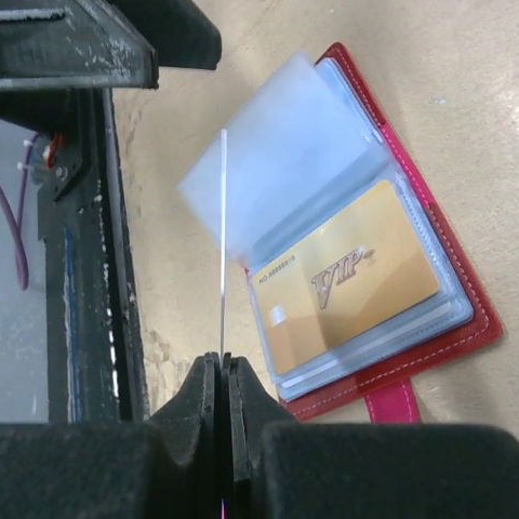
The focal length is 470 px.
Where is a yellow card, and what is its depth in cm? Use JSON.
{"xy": [354, 275], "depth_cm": 19.7}
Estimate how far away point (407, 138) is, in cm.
20.2
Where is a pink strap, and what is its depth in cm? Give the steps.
Position in the image: (391, 404)
Edge pixels: (368, 413), (415, 399)
Span in pixels = √((415 - 368)² + (413 - 399)²) = 49 px
True span ≈ 2.0 cm
Depth = focal length · true span / span in pixels = 470 · 2.0 / 49 = 19.2 cm
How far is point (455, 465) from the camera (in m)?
0.040
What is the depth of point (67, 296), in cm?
42.3
